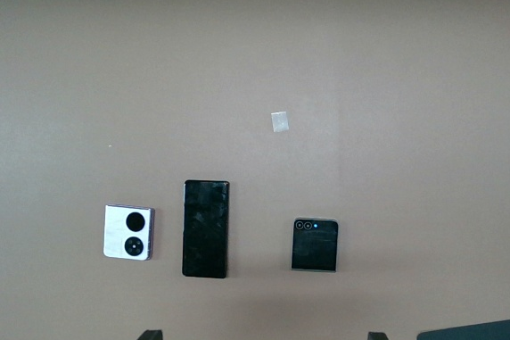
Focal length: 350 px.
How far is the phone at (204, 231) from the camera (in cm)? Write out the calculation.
Real size ≈ 15.6 cm
Opposite edges: (204, 276), (206, 180)
Size in pixels = √((206 − 204)² + (276 − 180)²) = 96 px
Depth = focal length × real size / size in pixels = 350 × 15.6 / 96 = 56.9 cm
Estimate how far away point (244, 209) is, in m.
0.56
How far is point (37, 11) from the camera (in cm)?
54.6
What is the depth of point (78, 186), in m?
0.57
